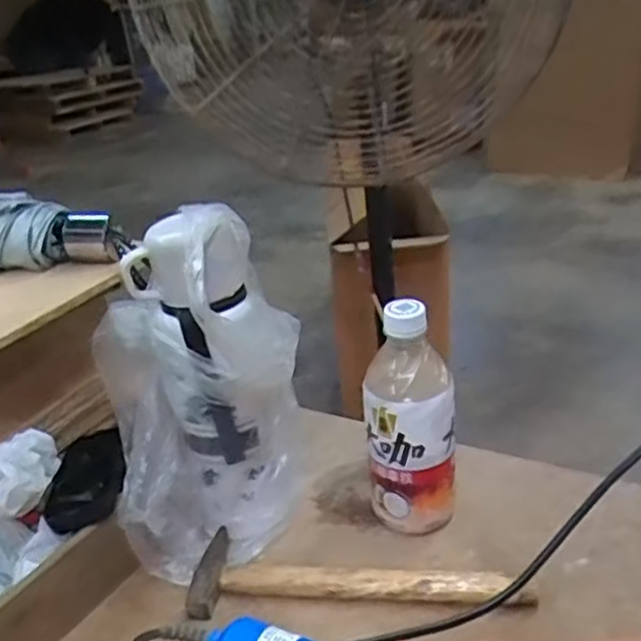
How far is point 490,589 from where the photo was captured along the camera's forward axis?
1.570 ft

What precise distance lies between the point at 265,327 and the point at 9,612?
0.835 feet

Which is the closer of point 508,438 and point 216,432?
point 216,432

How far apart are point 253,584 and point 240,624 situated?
0.055m

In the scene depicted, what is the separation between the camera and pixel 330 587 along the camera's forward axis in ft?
1.622

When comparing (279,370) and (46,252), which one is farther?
(46,252)

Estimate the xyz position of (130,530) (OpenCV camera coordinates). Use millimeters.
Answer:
(-134, 148, 486)

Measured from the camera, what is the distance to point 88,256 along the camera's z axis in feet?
1.878

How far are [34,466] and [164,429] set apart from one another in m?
0.101

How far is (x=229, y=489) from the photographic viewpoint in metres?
0.542

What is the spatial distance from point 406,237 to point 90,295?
871mm

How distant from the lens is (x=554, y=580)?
1.633ft

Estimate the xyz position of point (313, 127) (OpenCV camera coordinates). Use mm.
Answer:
(-9, -253, 905)

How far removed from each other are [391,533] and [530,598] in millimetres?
117

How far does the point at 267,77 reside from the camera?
87.9cm

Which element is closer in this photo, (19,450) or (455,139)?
(19,450)

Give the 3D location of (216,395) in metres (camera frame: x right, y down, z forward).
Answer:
(-0.074, 0.053, 0.489)

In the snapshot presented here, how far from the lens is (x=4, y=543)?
512mm

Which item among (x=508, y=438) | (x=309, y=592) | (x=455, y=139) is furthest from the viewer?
(x=508, y=438)

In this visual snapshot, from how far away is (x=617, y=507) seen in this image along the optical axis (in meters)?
0.545

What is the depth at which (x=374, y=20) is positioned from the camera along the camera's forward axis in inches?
35.15

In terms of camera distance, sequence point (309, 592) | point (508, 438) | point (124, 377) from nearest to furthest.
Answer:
point (309, 592) → point (124, 377) → point (508, 438)

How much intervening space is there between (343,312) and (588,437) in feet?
2.295
